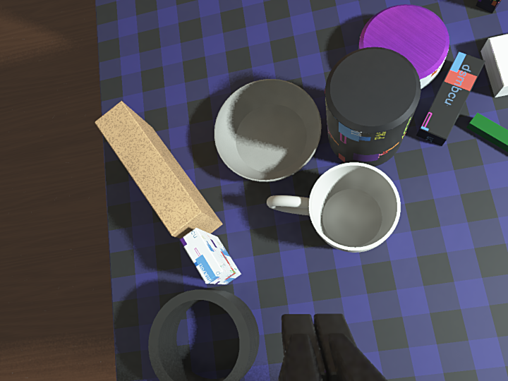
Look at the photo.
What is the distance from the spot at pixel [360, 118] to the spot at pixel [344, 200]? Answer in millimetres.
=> 116
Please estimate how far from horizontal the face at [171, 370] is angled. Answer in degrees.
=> 90
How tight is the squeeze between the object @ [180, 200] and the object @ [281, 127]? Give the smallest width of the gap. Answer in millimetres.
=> 41
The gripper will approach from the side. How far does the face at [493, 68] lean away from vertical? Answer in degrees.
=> 1
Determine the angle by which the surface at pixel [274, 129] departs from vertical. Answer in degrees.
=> 90
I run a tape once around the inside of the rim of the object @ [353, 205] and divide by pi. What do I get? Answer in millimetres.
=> 71
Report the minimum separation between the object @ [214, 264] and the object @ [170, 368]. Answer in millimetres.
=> 7
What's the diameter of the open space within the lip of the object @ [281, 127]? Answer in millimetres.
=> 105
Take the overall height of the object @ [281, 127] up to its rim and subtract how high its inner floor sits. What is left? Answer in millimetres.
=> 27
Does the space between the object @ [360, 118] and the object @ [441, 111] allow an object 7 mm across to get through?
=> yes
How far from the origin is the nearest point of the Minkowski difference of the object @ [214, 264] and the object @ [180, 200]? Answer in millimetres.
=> 7
